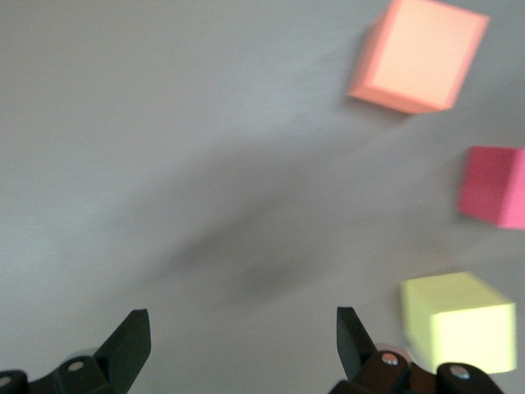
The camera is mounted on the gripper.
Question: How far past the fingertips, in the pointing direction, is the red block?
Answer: About 9 centimetres.

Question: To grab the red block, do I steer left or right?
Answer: Right.

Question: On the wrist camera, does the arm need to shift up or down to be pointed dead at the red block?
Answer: Up.

